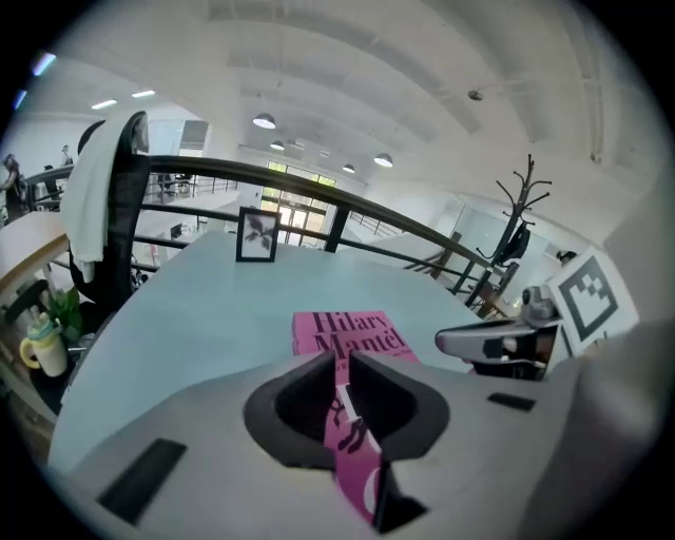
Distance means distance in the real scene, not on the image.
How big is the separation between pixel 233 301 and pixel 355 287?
329 millimetres

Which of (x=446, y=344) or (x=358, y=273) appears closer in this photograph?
(x=446, y=344)

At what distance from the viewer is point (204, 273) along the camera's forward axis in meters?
0.294

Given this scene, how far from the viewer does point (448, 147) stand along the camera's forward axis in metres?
3.120

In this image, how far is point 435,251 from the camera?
10.322 feet

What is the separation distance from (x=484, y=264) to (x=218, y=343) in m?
2.052

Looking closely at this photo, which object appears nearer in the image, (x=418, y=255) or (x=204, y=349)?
(x=204, y=349)

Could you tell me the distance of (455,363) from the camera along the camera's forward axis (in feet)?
0.991

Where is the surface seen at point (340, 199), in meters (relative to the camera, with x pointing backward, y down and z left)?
(-0.701, -0.334, 0.002)

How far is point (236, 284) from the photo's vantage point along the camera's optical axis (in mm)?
313

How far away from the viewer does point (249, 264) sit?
0.398 m

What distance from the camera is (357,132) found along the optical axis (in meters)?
4.375

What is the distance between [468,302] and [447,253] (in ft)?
8.838

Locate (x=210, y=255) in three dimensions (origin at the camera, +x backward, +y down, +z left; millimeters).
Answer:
(-361, -43, 355)

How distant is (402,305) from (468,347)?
34.8 centimetres

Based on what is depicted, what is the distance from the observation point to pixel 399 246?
2.724 m

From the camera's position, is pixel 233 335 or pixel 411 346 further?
pixel 411 346
